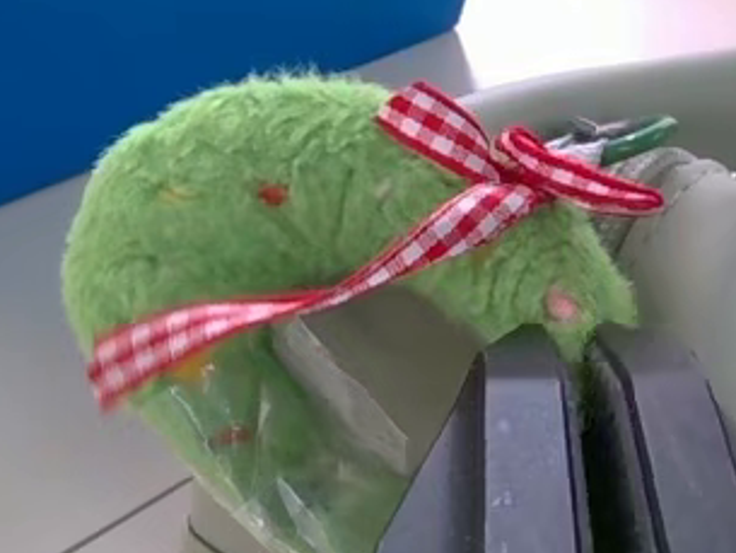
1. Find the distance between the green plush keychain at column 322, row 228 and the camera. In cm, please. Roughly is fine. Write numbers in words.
eleven centimetres
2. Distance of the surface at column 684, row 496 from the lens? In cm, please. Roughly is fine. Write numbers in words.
seven centimetres
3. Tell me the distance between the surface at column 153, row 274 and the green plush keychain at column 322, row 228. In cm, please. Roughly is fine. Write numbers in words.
two centimetres
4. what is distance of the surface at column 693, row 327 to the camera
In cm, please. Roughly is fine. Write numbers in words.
eleven centimetres
